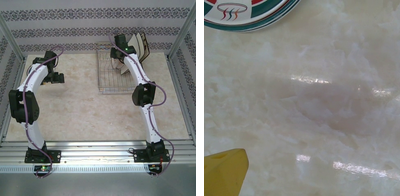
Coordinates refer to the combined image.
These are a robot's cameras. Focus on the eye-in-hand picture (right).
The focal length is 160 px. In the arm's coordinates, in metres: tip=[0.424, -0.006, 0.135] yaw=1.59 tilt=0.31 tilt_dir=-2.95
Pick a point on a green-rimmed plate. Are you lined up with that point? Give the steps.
Green-rimmed plate: at (238, 14)
Going straight down, the gripper lands at: (331, 111)
Offset right in the picture ≈ -0.106 m
Offset up in the picture ≈ 0.115 m
Picture right, in the arm's axes = (cos(yaw), sin(yaw)) = (cos(1.59), sin(1.59)) = (-0.019, 1.000)
Picture up, in the arm's axes = (-sin(yaw), cos(yaw)) = (-1.000, -0.019)
Move = offset right × picture right + offset up × picture up = -0.106 × (-0.019, 1.000) + 0.115 × (-1.000, -0.019) = (-0.113, -0.108) m
New position = tip + move = (0.424, -0.006) + (-0.113, -0.108) = (0.311, -0.114) m
Length of the move = √((-0.113)² + (-0.108)²) = 0.156 m
Lined up (within 0.02 m)? 0.156 ≥ 0.02, so no
